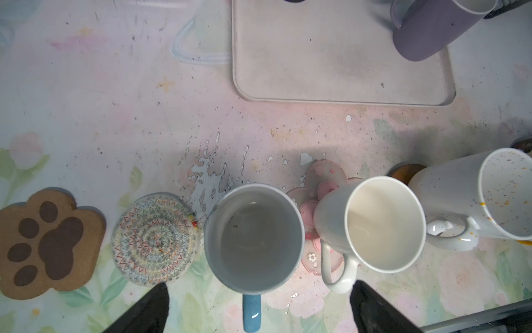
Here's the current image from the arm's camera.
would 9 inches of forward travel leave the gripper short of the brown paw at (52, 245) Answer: Nope
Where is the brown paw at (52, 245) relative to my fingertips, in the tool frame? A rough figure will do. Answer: Left: 10 inches; down: 3 inches; forward: 4 inches
